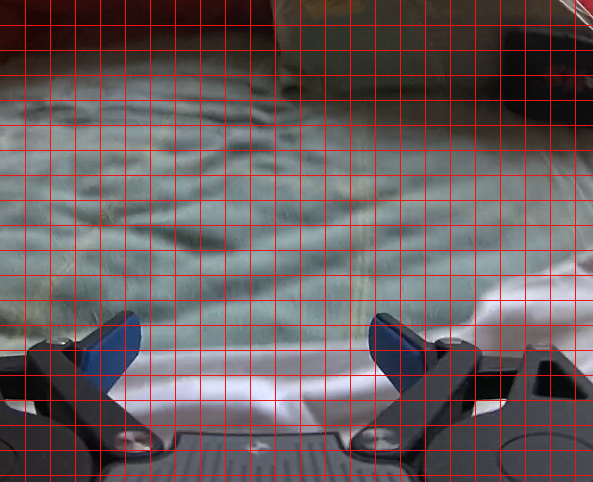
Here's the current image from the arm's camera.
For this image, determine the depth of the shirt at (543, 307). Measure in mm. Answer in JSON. {"estimate_mm": 198}
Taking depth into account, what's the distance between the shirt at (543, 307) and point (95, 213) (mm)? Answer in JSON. {"estimate_mm": 269}
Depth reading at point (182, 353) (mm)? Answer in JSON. {"estimate_mm": 174}
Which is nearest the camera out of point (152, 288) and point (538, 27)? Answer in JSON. {"estimate": "point (152, 288)"}
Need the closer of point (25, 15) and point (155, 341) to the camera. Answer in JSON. {"estimate": "point (155, 341)"}
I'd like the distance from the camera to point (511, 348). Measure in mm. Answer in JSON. {"estimate_mm": 182}
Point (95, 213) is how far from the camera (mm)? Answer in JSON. {"estimate_mm": 241}
